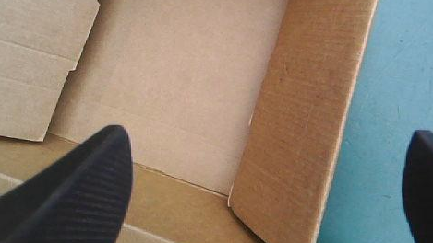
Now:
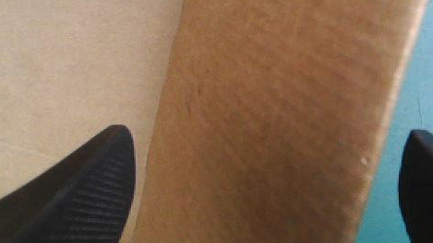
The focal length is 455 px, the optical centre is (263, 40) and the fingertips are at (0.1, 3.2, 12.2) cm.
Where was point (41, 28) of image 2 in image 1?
[193, 58]
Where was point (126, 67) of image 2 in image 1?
[237, 80]
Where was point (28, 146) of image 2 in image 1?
[175, 125]
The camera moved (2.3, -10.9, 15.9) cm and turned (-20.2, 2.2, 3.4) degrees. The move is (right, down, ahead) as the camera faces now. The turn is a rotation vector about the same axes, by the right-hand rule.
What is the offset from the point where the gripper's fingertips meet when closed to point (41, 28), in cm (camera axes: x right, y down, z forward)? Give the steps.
Same point in image 1: (193, 58)
Lens distortion: small
With the camera's turn undone = (193, 58) rotated by (20.2, -2.2, -3.4) degrees = (167, -103)
Disparity in y = -103 - 28 = -131 px
Pixels from centre = -103 - 40 = -143 px
Depth = (focal length · move down - pixels from centre · move ahead) / disparity = (455 · (-10.9) - (-143) · 15.9) / (-131) = (-4959.5 - (-2273.7)) / (-131) = -2685.8 / (-131) = 20.5 cm
Right of the camera = (x - centre x) · depth / focal length = (41 - 263) · 20.5 / 455 = -10.0 cm
Down from the camera = (y - centre y) · depth / focal length = (28 - 40) · 20.5 / 455 = -0.5 cm
From the fingertips = (right, down, depth) - fingertips = (-10.0, -0.5, 20.5) - (0.1, 3.2, 12.2) = (-10.1, -3.7, 8.3) cm
Is that point where the fingertips would close? no
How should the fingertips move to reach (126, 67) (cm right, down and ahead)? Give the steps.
Same point in image 1: (237, 80)
Lens distortion: small
With the camera's turn undone = (237, 80) rotated by (20.2, -2.2, -3.4) degrees = (216, -81)
Disparity in y = -81 - 67 = -148 px
Pixels from centre = -81 - 40 = -121 px
Depth = (focal length · move down - pixels from centre · move ahead) / disparity = (455 · (-10.9) - (-121) · 15.9) / (-148) = (-4959.5 - (-1923.9)) / (-148) = -3035.6 / (-148) = 20.5 cm
Right of the camera = (x - centre x) · depth / focal length = (126 - 263) · 20.5 / 455 = -6.2 cm
Down from the camera = (y - centre y) · depth / focal length = (67 - 40) · 20.5 / 455 = 1.2 cm
From the fingertips = (right, down, depth) - fingertips = (-6.2, 1.2, 20.5) - (0.1, 3.2, 12.2) = (-6.3, -2.0, 8.3) cm
Is that point where the fingertips would close? no
